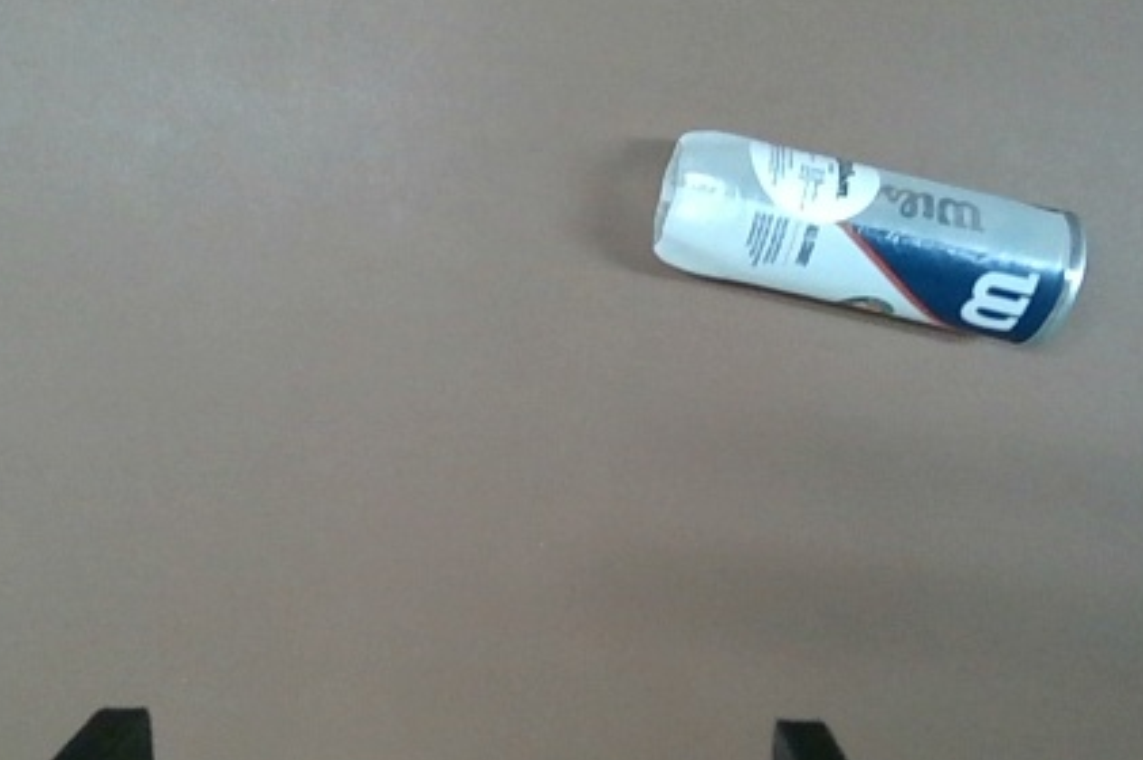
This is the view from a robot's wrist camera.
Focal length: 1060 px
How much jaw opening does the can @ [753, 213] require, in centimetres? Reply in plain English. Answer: For the can @ [753, 213], the width is 7.1 cm.
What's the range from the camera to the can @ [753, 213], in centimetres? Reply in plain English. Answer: Seen from the camera, the can @ [753, 213] lies at a depth of 53.1 cm.
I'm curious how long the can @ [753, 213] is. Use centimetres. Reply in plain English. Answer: At its longest, the can @ [753, 213] measures roughly 21.9 cm.
